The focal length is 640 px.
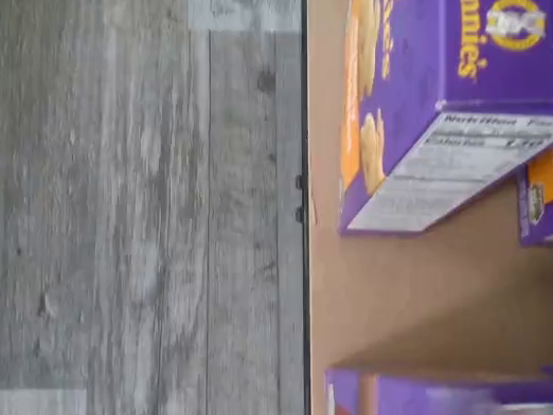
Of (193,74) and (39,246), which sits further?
(193,74)

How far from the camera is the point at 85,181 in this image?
0.436m

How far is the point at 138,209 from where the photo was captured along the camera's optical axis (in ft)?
1.424

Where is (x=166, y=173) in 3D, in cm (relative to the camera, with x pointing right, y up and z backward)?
(-7.5, 2.4, -44.0)

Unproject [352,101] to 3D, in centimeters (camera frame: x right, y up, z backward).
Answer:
(3.7, 5.3, -31.7)

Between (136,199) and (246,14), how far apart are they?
157 millimetres

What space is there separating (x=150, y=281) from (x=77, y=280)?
1.86 inches

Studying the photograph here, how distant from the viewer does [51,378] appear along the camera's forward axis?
40.7 cm

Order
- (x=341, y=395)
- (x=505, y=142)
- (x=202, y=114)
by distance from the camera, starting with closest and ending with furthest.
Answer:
(x=505, y=142)
(x=341, y=395)
(x=202, y=114)

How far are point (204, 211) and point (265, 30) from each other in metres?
0.140

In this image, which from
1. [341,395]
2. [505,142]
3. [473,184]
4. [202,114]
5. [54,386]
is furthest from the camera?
[202,114]

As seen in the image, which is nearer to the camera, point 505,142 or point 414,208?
point 505,142

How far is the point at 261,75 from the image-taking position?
1.507 feet

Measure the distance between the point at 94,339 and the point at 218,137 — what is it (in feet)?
0.521

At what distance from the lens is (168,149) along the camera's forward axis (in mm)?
444

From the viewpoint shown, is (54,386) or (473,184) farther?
(54,386)

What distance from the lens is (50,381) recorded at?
1.335ft

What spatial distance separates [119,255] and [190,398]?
10.5 centimetres

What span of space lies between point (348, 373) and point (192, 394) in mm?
169

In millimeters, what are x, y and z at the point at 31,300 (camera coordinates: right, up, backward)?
(-159, -60, -418)

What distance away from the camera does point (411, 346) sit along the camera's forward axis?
14.03 inches

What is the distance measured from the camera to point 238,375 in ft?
1.358

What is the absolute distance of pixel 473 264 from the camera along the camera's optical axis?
1.200ft
